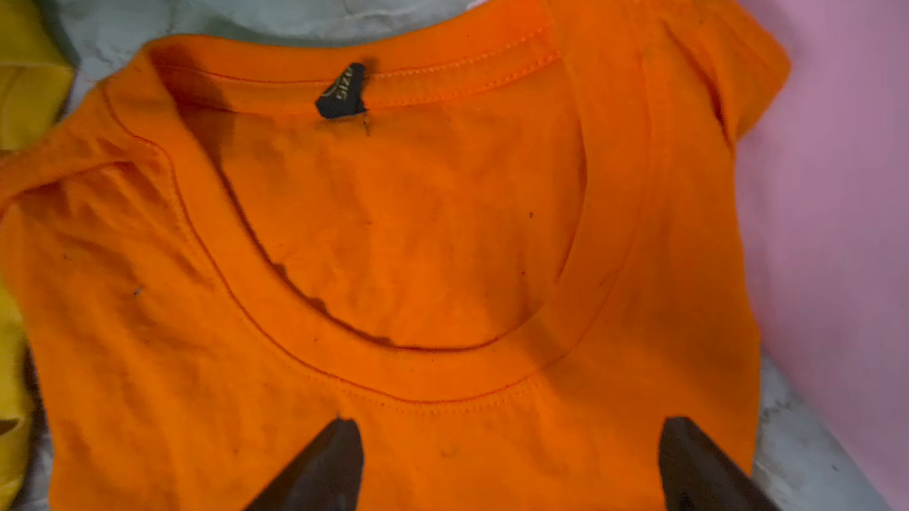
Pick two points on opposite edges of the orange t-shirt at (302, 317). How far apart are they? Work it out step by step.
Physical size ≈ 23.2 cm
Edge pixels: (31, 347), (744, 270)
Size in the image = √((744 - 31)² + (347 - 270)²) = 717 px
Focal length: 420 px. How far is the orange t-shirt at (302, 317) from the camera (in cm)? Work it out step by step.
Distance from the camera = focal length × physical size / size in the image = 420 × 23.2 / 717 = 13.6 cm
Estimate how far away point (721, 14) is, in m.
0.101
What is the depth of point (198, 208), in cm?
14.4
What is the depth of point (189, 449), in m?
0.147
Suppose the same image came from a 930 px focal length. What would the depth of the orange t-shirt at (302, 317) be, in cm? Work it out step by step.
Distance from the camera = focal length × physical size / size in the image = 930 × 23.2 / 717 = 30.1 cm
